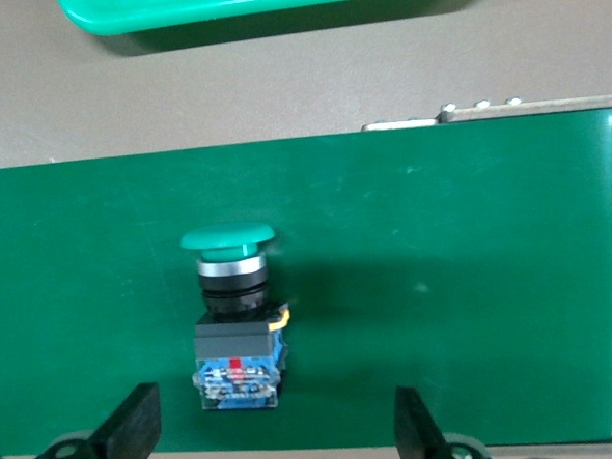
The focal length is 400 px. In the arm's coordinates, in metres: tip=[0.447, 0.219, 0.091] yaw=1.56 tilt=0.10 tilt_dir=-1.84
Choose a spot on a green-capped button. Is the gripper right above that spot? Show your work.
Green-capped button: pixel (223, 242)
Spot straight below the gripper: (283, 389)
Error right in the image ≈ -0.023 m
Error up in the image ≈ 0.064 m
Image right, in the arm's axes = (cos(yaw), sin(yaw)) = (cos(1.56), sin(1.56)) = (0.011, 1.000)
Image up, in the arm's axes = (-sin(yaw), cos(yaw)) = (-1.000, 0.011)
Move = error right * image right + error up * image up = -0.023 * (0.011, 1.000) + 0.064 * (-1.000, 0.011) = (-0.064, -0.022) m
Goal = tip + move = (0.447, 0.219) + (-0.064, -0.022) = (0.383, 0.197) m
Distance to move = sqrt((-0.064)^2 + (-0.022)^2) = 0.068 m
Lined up (within 0.02 m)? 0.068 >= 0.02, so no
